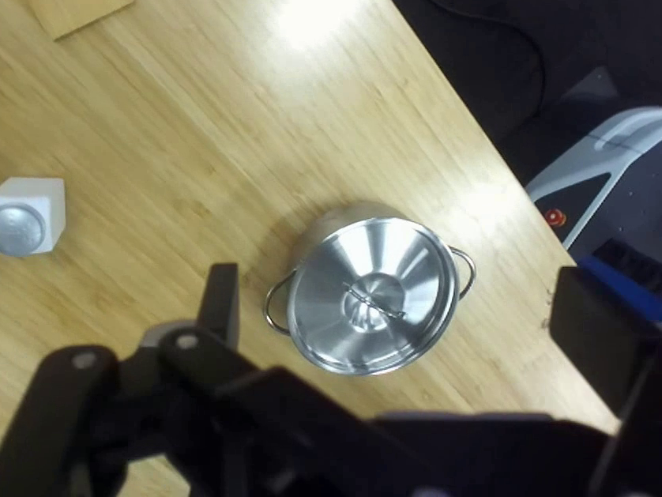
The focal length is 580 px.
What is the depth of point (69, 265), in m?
0.410
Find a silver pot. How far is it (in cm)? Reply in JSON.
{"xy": [374, 288], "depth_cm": 38.9}
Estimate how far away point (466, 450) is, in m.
0.089
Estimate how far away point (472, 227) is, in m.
0.461
